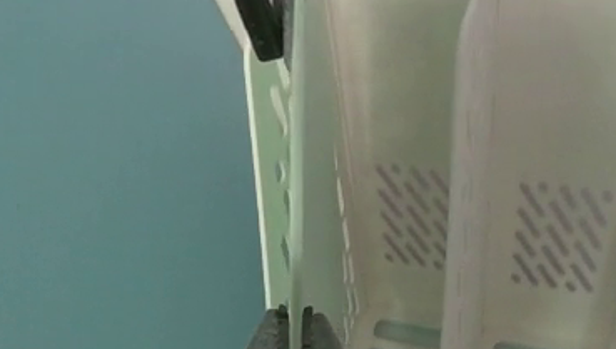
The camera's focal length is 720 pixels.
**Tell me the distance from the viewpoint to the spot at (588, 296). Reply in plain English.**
About 42.4 centimeters from the camera.

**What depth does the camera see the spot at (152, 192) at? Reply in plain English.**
Roughly 32.9 centimeters.

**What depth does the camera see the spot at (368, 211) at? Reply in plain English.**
Looks like 43.6 centimeters.

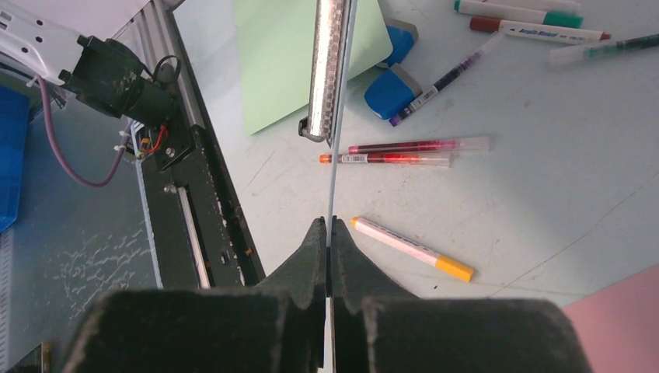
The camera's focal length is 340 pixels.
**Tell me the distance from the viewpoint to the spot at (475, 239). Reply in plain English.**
About 29.7 centimeters from the camera.

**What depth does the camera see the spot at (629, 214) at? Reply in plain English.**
Roughly 25.5 centimeters.

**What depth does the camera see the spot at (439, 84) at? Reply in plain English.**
Looks like 34.6 centimeters.

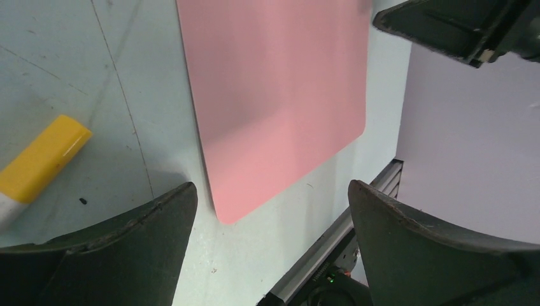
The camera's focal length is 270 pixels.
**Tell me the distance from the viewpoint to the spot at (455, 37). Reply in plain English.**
About 22.0 centimeters from the camera.

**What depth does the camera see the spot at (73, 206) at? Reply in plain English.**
Roughly 10.8 centimeters.

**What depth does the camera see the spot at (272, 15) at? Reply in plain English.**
Looks like 16.8 centimeters.

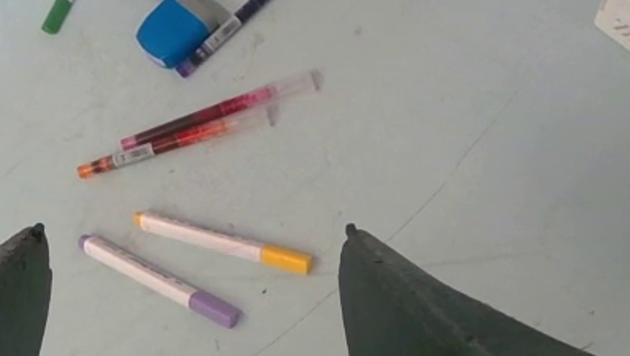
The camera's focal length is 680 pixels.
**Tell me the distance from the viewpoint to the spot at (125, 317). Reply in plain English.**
About 43.5 centimeters from the camera.

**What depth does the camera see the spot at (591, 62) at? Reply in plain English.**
Roughly 45.2 centimeters.

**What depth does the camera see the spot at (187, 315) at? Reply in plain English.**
Looks like 43.1 centimeters.

